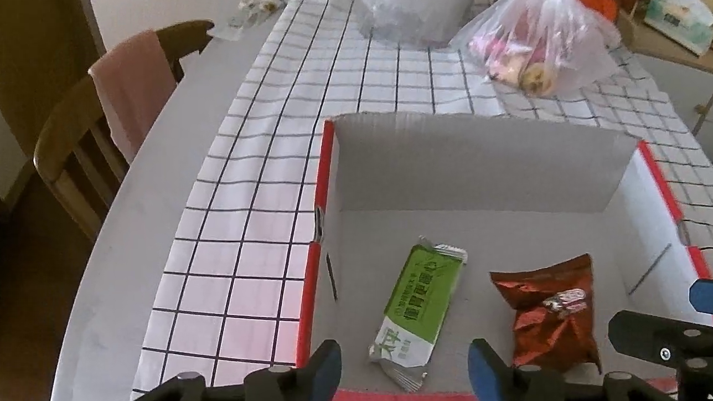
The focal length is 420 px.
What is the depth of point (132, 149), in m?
0.641
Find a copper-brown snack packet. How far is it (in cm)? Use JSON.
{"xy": [550, 316], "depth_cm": 28.3}
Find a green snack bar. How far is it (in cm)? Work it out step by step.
Pixel: (421, 310)
Endpoints: (386, 303), (444, 323)
Span in pixels = sqrt((444 - 386)^2 + (323 - 303)^2) = 61 px
Real span ≈ 4.5 cm
Distance = focal length * real span / span in pixels = 420 * 4.5 / 61 = 31.0 cm
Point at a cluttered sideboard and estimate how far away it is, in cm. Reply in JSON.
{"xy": [703, 25], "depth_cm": 62.8}
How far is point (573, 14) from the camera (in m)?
0.437
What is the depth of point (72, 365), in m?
0.273
